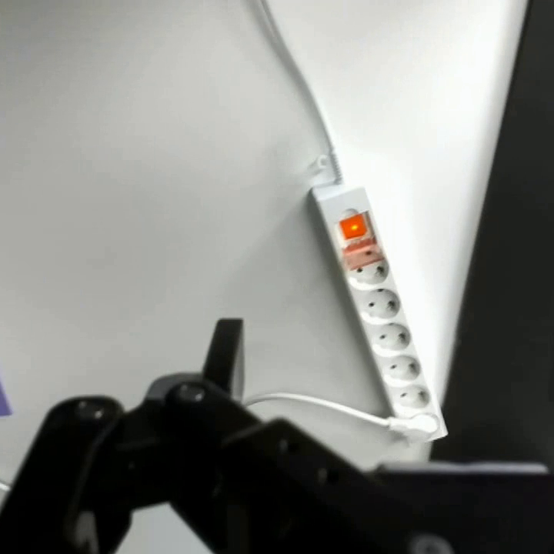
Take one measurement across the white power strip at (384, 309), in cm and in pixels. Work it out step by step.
Physical size ≈ 4.5 cm
Opposite edges: (358, 319), (401, 303)
Size in pixels = √((401 - 358)² + (319 - 303)²) = 46 px
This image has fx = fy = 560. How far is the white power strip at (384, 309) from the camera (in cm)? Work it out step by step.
Distance = focal length · physical size / size in pixels = 560 · 4.5 / 46 = 54.8 cm
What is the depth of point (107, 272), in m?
0.557
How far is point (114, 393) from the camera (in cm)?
62.5
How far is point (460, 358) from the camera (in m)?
0.644
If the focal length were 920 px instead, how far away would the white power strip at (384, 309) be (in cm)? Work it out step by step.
Distance = focal length · physical size / size in pixels = 920 · 4.5 / 46 = 90.0 cm
